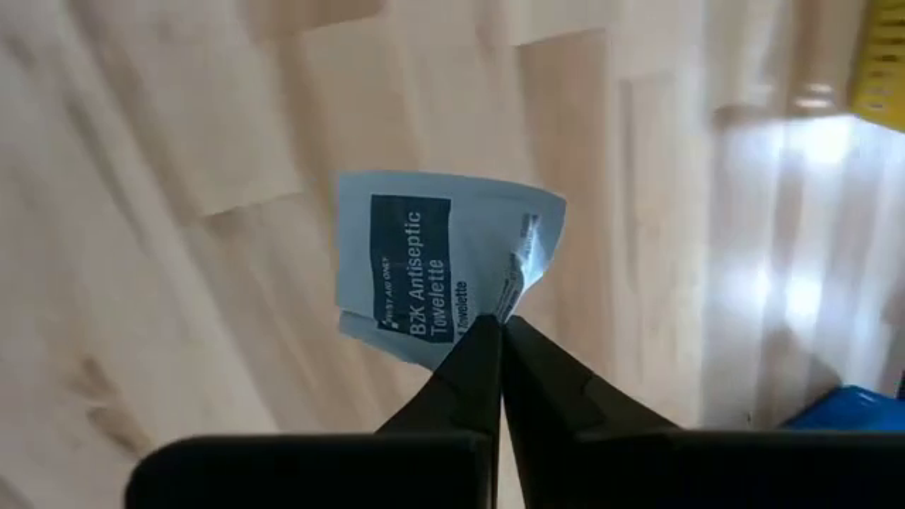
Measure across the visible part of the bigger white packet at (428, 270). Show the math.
Physical size ~ 4.9 cm
Edge pixels: (339, 262), (535, 281)
Size in pixels = sqrt((535 - 339)**2 + (281 - 262)**2) = 197 px
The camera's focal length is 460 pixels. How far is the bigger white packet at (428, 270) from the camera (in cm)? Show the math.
Depth = focal length * physical size / size in pixels = 460 * 4.9 / 197 = 11.4 cm
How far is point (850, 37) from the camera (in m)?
0.216
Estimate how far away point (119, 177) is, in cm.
14.6
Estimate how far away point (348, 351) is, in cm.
19.7
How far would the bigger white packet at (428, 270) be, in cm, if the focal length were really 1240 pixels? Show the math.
Depth = focal length * physical size / size in pixels = 1240 * 4.9 / 197 = 30.8 cm
